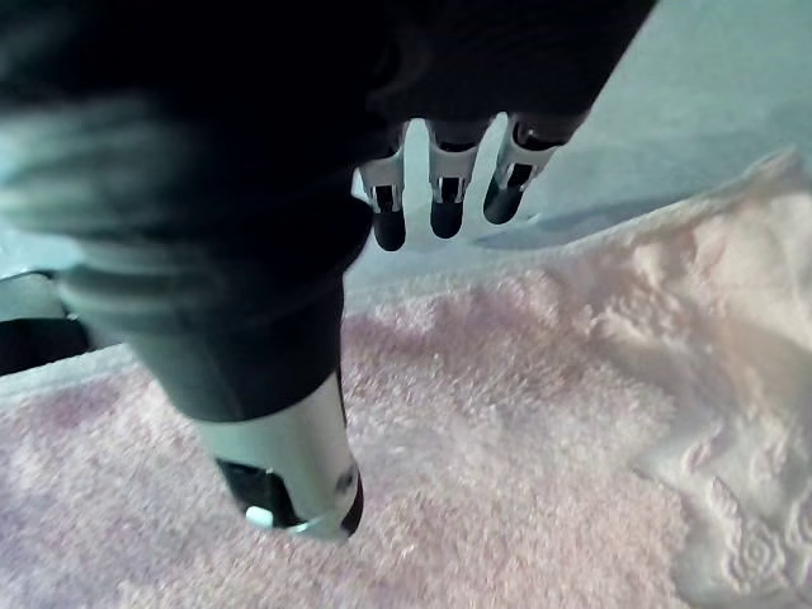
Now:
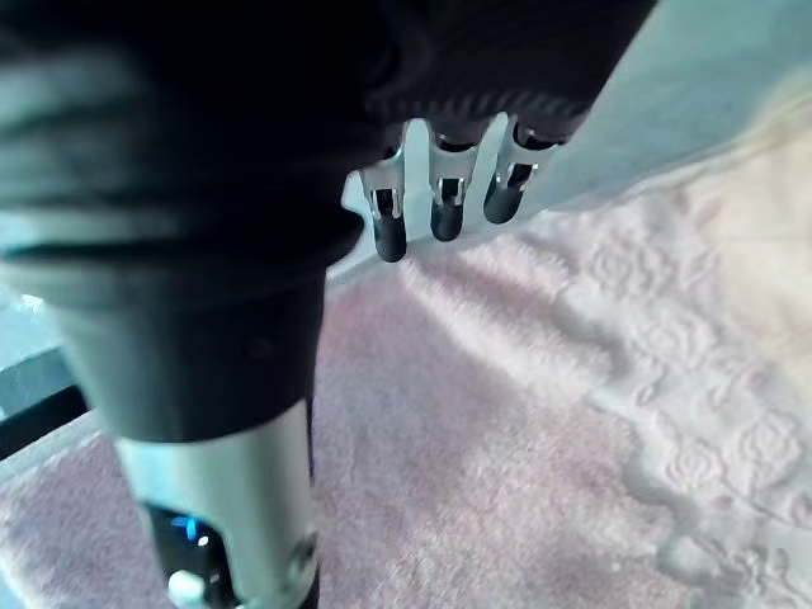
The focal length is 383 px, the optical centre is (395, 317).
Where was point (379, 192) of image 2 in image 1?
on the gripper
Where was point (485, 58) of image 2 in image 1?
on the gripper
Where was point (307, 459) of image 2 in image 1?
on the gripper
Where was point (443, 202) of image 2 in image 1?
on the gripper
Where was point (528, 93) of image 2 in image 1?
on the gripper
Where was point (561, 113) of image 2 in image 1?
on the gripper
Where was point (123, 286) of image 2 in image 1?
on the gripper
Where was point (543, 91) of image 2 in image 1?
on the gripper
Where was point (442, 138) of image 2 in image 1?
on the gripper
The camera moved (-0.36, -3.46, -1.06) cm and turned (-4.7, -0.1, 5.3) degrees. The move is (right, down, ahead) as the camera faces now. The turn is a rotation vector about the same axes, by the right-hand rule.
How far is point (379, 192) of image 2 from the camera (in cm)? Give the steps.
Same point in image 1: it moves with the camera, so can't triangulate
Depth ≈ 14.3 cm
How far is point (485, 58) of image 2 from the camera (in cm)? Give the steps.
Same point in image 1: it moves with the camera, so can't triangulate
Depth ≈ 6.0 cm
